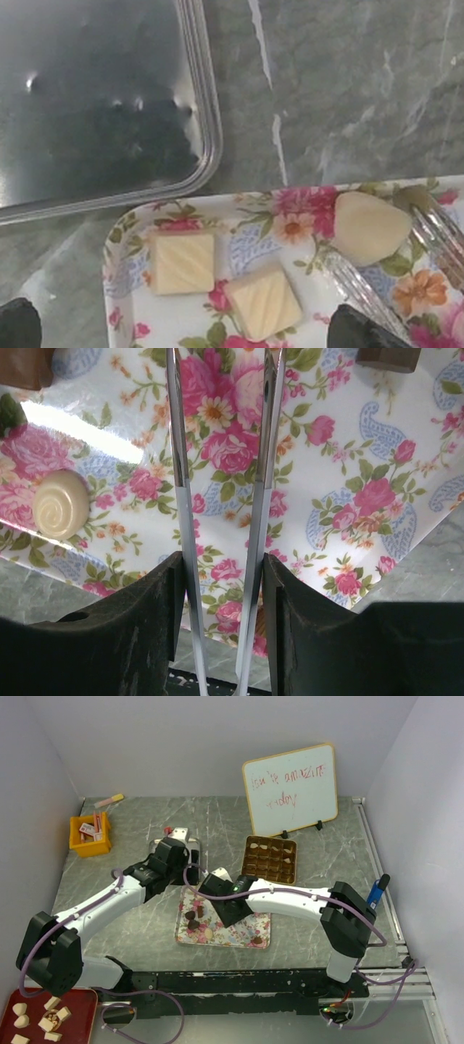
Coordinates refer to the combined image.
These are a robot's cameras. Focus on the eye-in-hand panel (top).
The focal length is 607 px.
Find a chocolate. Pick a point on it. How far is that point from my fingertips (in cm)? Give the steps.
Where the fingertips would meet: at (181, 312), depth ≈ 14.9 cm
Chocolate: at (265, 301), depth ≈ 24.9 cm
Ahead = object depth - fingertip depth = 24.9 - 14.9 = 10.0 cm
Right of the fingertips ≈ 3.1 cm
Down from the fingertips ≈ 0.7 cm
Distance = √(ahead² + right² + down²) = √(10.0² + 3.1² + 0.7²) = 10.5 cm
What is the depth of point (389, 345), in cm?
11.1
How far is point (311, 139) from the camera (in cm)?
26.2
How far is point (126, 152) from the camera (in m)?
0.251
